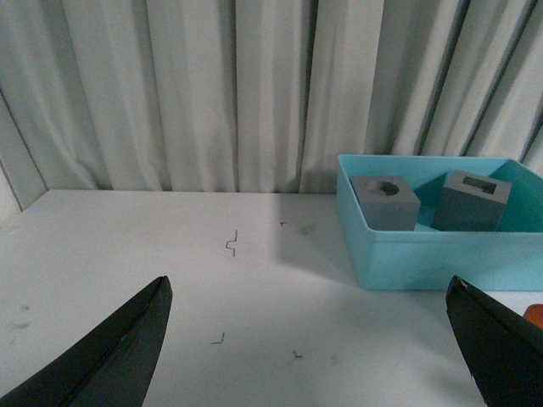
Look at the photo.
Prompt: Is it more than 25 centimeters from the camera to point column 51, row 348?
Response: Yes.

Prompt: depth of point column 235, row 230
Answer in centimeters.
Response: 56.9

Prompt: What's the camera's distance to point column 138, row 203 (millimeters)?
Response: 639

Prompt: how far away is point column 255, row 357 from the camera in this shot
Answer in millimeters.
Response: 370

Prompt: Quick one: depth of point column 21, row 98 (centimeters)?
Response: 55.6

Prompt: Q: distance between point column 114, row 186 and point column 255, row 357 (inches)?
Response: 18.4

